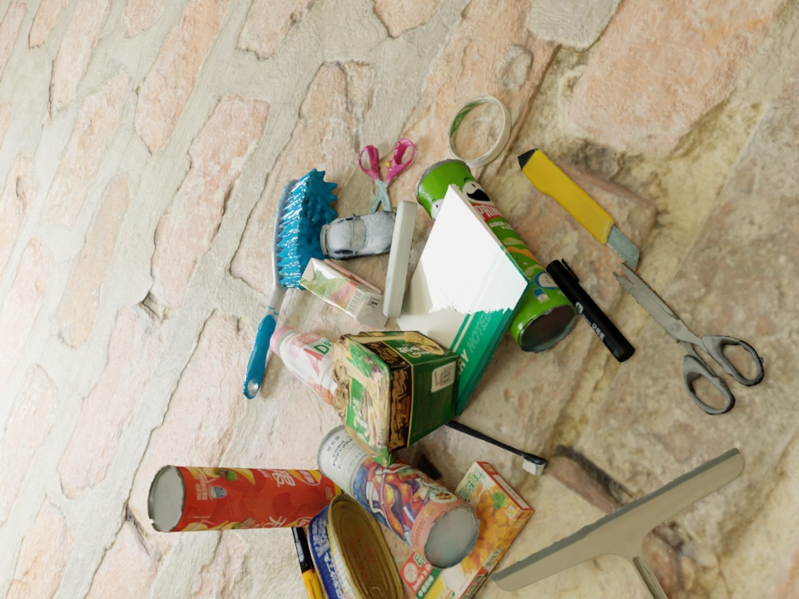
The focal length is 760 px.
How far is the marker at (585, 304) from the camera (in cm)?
76.5
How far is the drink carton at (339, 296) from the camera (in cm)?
95.2
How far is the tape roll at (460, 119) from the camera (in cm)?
90.0
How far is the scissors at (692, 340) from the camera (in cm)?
70.8
